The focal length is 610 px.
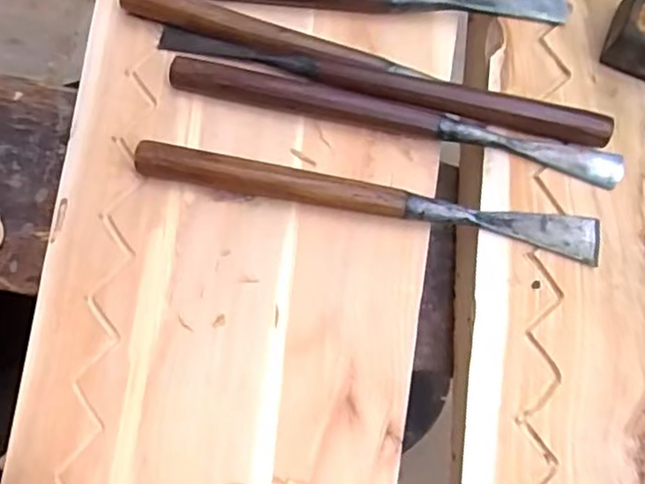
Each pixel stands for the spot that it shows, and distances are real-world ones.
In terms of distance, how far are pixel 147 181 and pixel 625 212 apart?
0.267 meters

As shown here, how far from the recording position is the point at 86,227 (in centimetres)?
33.5

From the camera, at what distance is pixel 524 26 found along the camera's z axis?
1.222 ft

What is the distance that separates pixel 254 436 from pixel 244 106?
0.182m

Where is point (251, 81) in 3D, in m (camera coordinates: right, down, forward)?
(-0.040, -0.090, 0.344)

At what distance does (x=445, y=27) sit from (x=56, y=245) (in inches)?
10.32

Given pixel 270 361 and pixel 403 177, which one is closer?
pixel 270 361

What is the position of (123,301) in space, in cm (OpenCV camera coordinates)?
(-10.5, 3.1, 32.3)

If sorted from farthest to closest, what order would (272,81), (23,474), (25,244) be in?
1. (25,244)
2. (272,81)
3. (23,474)

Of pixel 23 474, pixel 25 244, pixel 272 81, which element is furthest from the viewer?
pixel 25 244

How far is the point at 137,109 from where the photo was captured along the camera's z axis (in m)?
0.357

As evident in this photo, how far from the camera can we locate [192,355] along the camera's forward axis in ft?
1.032

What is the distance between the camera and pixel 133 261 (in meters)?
0.330

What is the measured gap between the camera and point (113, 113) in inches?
13.95

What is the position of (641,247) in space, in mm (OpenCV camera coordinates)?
(175, 3, 337)

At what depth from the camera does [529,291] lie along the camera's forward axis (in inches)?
12.91

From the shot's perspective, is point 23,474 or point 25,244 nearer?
point 23,474

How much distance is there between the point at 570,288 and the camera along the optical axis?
32.9cm

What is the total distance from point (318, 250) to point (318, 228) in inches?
0.50

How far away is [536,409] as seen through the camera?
312mm

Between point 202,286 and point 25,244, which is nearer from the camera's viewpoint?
point 202,286

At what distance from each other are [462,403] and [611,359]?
0.081 meters

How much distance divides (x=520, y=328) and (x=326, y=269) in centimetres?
10.7
